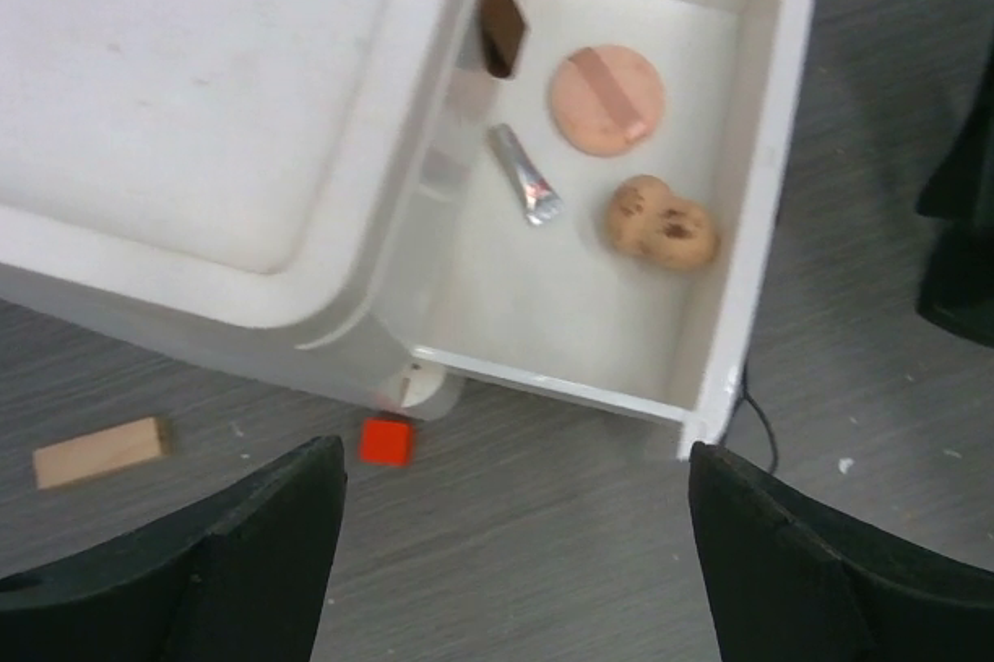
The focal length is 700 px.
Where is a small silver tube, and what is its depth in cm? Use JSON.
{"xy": [527, 174], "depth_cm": 35.4}
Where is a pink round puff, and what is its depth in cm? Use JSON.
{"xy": [605, 101], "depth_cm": 35.6}
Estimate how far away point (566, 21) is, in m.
0.375
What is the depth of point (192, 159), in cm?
20.4
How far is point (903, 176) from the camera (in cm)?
44.7
